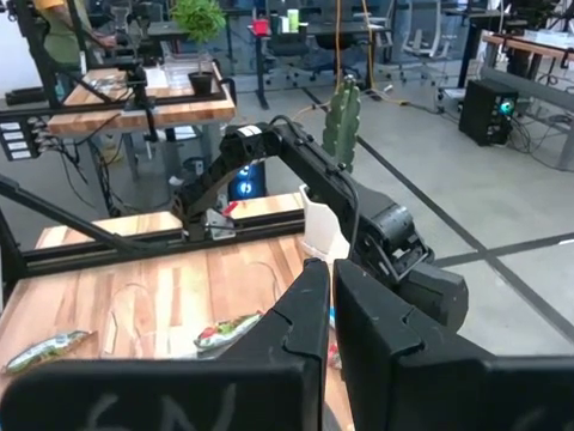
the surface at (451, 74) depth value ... 491 cm.
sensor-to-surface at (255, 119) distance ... 403 cm.
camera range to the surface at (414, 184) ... 285 cm.
